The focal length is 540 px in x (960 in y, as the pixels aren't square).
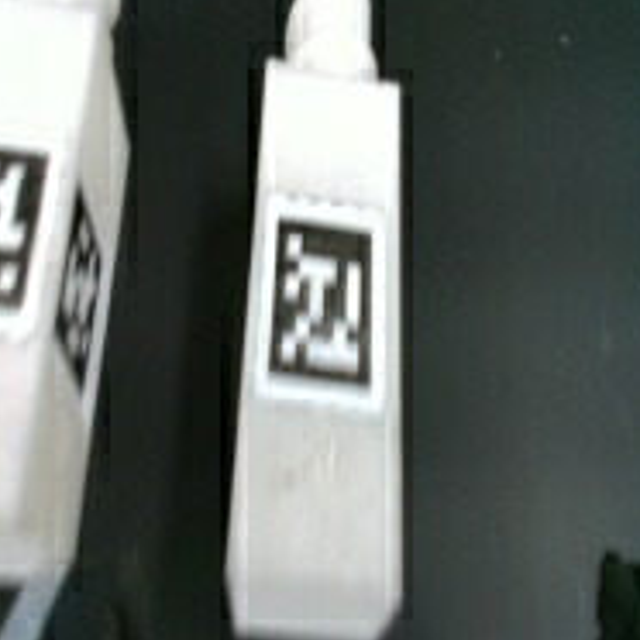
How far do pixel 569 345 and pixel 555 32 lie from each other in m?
0.061

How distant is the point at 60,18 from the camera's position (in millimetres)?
116

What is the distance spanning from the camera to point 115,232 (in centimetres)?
13.6

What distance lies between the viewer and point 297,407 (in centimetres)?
10.1

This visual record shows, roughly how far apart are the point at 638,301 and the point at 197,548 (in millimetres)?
123

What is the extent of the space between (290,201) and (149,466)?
49 mm

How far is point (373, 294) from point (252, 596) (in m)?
0.039

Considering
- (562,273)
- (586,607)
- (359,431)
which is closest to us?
(359,431)

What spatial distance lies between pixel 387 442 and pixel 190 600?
5.0cm

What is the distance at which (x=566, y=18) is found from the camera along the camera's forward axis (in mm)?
171

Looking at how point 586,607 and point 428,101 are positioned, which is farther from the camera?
point 428,101

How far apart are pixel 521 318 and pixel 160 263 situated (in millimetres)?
95

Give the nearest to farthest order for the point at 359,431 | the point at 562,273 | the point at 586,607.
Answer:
the point at 359,431
the point at 586,607
the point at 562,273

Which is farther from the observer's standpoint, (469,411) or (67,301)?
(469,411)

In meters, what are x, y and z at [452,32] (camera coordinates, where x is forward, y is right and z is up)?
(0.166, 0.041, 0.050)

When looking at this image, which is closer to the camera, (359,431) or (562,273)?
(359,431)

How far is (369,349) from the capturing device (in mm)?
104

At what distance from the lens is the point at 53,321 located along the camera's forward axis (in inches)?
4.10

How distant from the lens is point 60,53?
114 millimetres

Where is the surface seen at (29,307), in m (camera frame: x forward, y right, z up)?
(0.101, -0.053, 0.001)

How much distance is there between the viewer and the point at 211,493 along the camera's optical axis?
0.415ft

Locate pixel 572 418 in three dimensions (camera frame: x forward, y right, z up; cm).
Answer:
(13.9, 6.5, -1.4)

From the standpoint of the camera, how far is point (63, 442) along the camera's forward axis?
4.36 inches
